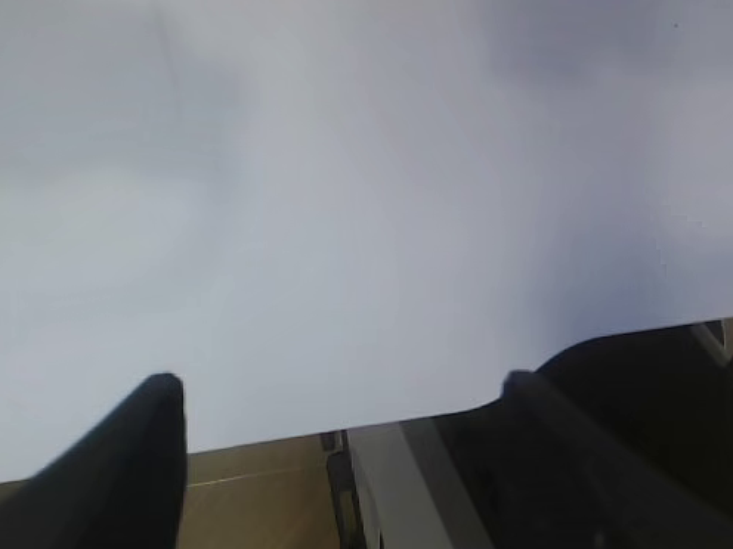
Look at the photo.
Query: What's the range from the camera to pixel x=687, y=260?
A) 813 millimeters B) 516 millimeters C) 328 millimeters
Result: C)
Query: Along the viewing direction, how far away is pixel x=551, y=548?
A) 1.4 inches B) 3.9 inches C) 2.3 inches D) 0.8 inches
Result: B)
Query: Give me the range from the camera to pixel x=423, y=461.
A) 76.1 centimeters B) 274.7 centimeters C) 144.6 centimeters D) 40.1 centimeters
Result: A)
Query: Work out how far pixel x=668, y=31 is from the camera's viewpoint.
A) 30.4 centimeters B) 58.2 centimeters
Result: A)
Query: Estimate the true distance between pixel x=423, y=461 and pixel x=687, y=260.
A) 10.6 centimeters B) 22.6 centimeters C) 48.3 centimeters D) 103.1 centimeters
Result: C)
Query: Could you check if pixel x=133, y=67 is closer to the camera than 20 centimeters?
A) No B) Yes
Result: A)
